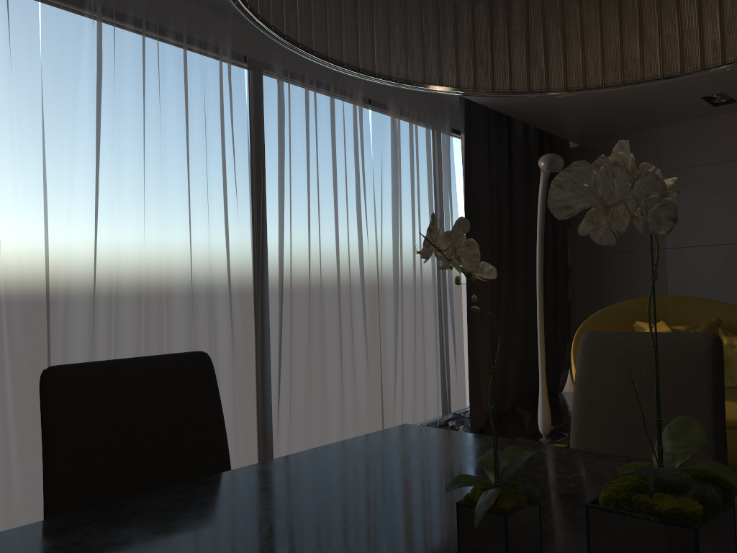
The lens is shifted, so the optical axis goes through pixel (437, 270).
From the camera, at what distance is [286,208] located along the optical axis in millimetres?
3852

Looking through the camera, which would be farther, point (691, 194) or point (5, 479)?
point (691, 194)

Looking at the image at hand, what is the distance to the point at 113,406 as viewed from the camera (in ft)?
4.34

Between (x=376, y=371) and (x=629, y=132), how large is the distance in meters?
3.32

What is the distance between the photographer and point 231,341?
342 cm

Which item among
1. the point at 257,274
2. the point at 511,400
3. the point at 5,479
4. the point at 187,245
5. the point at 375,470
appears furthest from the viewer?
the point at 511,400

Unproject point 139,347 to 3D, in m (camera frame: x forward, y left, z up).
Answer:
(3.01, 1.42, -0.37)

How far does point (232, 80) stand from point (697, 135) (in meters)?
3.92

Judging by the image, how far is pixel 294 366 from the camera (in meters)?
3.87

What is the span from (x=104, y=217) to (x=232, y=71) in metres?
1.15

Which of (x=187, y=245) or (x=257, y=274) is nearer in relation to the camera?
(x=187, y=245)

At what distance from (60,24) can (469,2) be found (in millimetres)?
2802

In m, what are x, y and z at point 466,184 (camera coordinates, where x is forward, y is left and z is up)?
(4.93, -0.22, 0.67)

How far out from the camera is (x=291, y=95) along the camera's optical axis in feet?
13.0

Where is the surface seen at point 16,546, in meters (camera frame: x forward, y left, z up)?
(0.86, 0.58, -0.38)

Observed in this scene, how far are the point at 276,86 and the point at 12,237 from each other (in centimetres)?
171

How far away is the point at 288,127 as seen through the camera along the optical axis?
12.7ft

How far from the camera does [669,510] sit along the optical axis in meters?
0.57

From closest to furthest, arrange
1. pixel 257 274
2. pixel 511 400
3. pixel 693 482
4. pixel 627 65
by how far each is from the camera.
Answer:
pixel 693 482
pixel 627 65
pixel 257 274
pixel 511 400

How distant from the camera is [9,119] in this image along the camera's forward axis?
261 centimetres

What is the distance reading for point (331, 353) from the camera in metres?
4.11

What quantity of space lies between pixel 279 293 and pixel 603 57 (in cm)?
305

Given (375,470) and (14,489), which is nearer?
(375,470)
